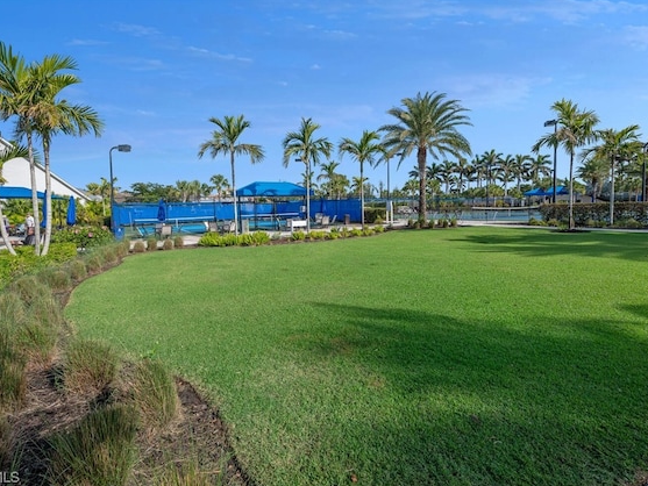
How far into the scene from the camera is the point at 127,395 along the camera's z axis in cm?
318

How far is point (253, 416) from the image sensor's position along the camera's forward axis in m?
3.13

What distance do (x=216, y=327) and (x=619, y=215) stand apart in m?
28.2

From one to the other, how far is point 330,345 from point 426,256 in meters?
8.26

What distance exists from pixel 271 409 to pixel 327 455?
72cm

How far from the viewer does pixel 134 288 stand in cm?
822

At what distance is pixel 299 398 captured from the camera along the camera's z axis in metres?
3.40

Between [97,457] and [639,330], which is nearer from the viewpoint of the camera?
[97,457]

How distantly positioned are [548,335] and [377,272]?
191 inches

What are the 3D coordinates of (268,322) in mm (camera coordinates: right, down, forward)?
(-770, 1096, 5563)

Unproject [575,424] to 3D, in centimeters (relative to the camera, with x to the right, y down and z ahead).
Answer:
(179, 130, 295)

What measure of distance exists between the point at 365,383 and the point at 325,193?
63649mm

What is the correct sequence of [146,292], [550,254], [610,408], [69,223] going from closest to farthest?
[610,408] < [146,292] < [550,254] < [69,223]

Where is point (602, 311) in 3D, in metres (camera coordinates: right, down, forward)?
(3.91, 0.96, 5.84)

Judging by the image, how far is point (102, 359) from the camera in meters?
3.61

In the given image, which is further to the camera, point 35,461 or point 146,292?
point 146,292

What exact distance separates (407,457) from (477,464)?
1.37ft

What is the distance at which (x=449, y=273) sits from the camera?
9056mm

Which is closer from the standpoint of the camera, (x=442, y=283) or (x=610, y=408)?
(x=610, y=408)

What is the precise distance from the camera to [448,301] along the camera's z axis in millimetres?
6503

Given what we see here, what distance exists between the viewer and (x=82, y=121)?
1163 cm

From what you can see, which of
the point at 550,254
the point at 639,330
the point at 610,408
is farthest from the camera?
the point at 550,254

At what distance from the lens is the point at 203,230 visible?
82.0 feet
